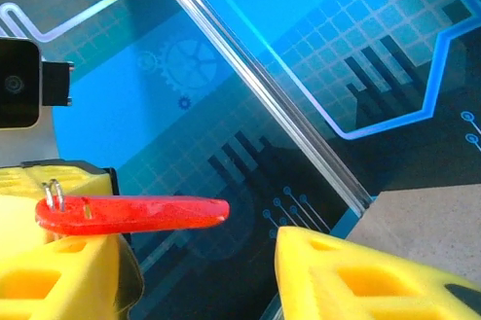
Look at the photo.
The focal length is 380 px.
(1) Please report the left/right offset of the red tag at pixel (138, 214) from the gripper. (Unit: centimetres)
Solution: Left by 1.3 centimetres
